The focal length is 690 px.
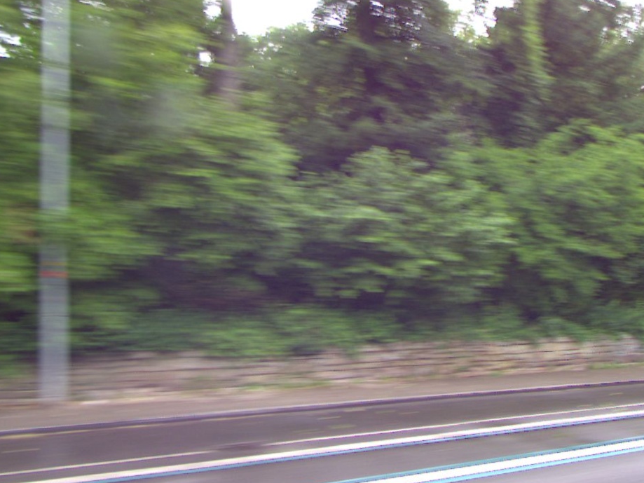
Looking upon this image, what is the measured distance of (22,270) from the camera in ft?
32.9

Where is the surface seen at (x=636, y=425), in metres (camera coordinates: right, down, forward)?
(4.02, 2.27, 8.82)

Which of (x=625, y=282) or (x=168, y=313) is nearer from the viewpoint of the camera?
(x=168, y=313)

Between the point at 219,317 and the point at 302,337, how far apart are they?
1.79 meters

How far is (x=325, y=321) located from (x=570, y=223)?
6.60m

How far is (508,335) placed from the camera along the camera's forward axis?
642 inches

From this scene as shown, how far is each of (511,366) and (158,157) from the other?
943 cm

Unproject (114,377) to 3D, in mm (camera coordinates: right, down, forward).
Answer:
(-3420, 2153, 11128)

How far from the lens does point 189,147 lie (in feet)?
36.9

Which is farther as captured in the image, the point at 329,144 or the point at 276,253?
the point at 329,144

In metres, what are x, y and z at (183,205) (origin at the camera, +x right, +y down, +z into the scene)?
(-2.33, -0.58, 11.62)

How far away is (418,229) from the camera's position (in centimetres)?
1436

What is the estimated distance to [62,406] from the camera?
9663 mm

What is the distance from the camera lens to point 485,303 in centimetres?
1619

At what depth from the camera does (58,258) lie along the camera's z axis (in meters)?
10.3

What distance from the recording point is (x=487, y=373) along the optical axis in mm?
14863

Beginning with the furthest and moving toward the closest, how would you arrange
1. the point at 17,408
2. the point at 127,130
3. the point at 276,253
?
the point at 276,253, the point at 127,130, the point at 17,408

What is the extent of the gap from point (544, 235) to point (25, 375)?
11.6 metres

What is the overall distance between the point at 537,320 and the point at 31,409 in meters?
12.1

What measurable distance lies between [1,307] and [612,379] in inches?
468

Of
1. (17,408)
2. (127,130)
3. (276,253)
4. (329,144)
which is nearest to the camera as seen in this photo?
(17,408)

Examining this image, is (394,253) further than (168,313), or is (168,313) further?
(394,253)

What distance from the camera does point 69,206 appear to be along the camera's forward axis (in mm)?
10412
